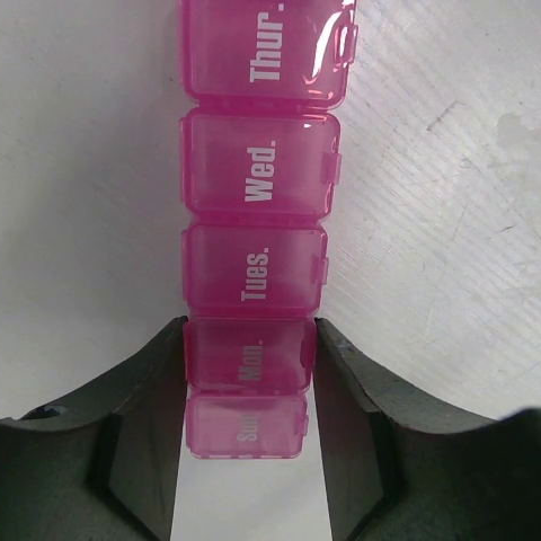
Q: Please report the distance between the lens and the organizer located at (263, 169). Roughly is fine. Spell it out.
A: Eleven centimetres
